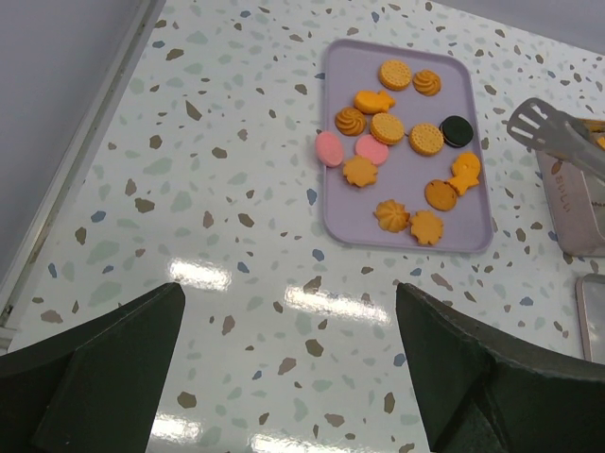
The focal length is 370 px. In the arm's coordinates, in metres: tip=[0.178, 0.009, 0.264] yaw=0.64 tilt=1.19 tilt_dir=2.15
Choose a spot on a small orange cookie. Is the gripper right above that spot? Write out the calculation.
Small orange cookie: pixel (388, 129)
Going straight down, the gripper lands at: (260, 332)
Gap right in the picture ≈ 0.150 m
Gap up in the picture ≈ 0.254 m
Picture right, in the arm's axes = (cos(yaw), sin(yaw)) = (cos(0.64), sin(0.64)) = (0.802, 0.597)
Picture up, in the arm's axes = (-sin(yaw), cos(yaw)) = (-0.597, 0.802)
Move = gap right × picture right + gap up × picture up = 0.150 × (0.802, 0.597) + 0.254 × (-0.597, 0.802) = (-0.031, 0.293) m
Goal = tip + move = (0.178, 0.009) + (-0.031, 0.293) = (0.147, 0.302) m
Length of the move = √((-0.031)² + 0.293²) = 0.295 m
Lined up (within 0.02 m)? 0.295 ≥ 0.02, so no
